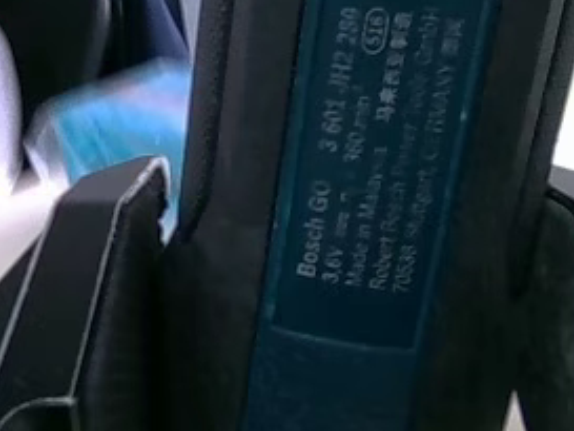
the surface at (398,120) distance from viewpoint = 68 mm
true distance the surface at (43,427) to the surface at (465,314) = 38 mm
the surface at (404,66) → the surface at (322,114) length = 8 mm
the surface at (404,66) distance from lens = 67 mm
